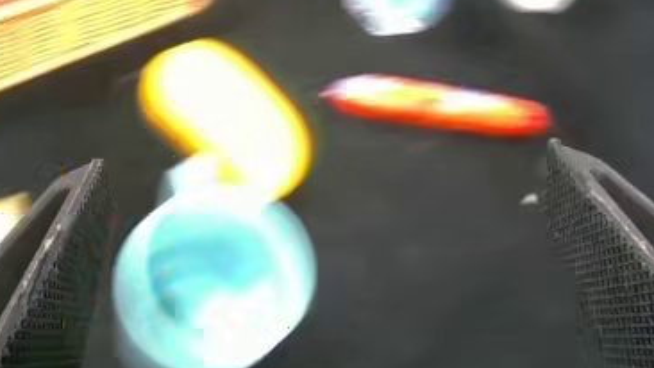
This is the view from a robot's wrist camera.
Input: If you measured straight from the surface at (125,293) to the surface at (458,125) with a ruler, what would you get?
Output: 30.1 centimetres
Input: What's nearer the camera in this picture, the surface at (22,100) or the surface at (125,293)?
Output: The surface at (125,293)
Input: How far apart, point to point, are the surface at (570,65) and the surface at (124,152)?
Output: 40.5 centimetres
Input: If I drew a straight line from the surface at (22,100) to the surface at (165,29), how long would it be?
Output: 11.5 centimetres
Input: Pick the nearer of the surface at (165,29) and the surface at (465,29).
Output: The surface at (165,29)
